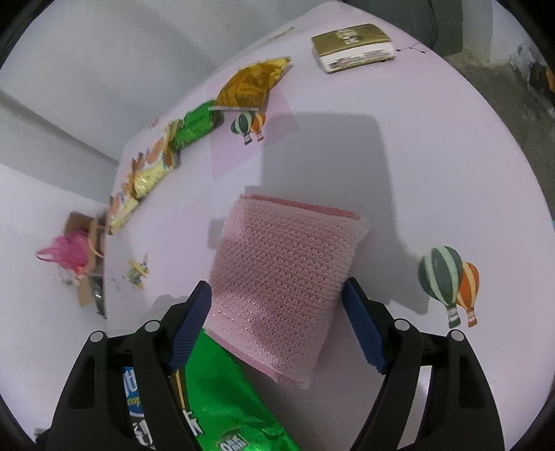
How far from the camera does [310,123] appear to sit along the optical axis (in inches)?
6.34

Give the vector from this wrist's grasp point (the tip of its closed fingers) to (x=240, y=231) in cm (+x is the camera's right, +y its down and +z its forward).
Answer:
(-2.3, -3.5, 0.2)

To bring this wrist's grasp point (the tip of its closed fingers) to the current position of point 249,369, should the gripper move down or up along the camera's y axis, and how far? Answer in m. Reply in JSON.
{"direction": "down", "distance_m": 0.069}

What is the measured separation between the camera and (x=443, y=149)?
0.106 meters

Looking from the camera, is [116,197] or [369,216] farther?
[116,197]

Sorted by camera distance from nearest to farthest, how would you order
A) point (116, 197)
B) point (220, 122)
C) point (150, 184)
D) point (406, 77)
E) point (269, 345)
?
point (269, 345) < point (406, 77) < point (220, 122) < point (150, 184) < point (116, 197)

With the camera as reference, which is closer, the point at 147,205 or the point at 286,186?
the point at 286,186

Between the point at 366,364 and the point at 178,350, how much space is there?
0.106 m

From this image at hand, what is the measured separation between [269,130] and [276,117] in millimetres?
16

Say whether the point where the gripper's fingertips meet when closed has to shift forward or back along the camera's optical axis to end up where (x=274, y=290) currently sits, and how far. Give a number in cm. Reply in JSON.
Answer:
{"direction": "back", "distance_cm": 2.0}

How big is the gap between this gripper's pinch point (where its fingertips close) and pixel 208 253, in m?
0.079

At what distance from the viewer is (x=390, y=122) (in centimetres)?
12.9

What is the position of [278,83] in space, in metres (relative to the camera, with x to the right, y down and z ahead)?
(0.004, -0.158, 0.192)

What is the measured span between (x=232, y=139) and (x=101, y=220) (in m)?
1.010

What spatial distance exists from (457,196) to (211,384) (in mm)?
205

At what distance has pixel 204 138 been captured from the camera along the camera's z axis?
0.224 meters

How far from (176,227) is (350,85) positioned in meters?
0.222

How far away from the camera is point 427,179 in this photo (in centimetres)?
11.0

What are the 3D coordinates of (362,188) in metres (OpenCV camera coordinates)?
(0.057, -0.027, 0.130)

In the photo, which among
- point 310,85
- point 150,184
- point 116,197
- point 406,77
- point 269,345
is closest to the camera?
point 269,345

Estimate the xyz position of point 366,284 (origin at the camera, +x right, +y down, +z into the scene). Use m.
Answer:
(0.054, 0.033, 0.116)

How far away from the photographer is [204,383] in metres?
0.113

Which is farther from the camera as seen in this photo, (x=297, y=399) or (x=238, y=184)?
(x=238, y=184)

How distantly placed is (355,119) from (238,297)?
0.501 ft

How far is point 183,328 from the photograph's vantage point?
2.83 inches

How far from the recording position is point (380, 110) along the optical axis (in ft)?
0.440

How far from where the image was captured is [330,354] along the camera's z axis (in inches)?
4.50
